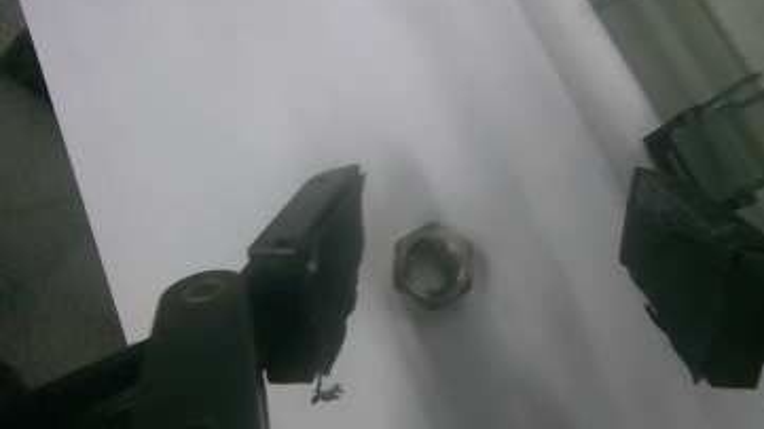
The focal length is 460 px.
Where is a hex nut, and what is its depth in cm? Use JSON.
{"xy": [434, 265], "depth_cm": 13.0}
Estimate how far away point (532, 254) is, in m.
0.133
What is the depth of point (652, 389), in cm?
12.5
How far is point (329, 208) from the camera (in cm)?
8.3
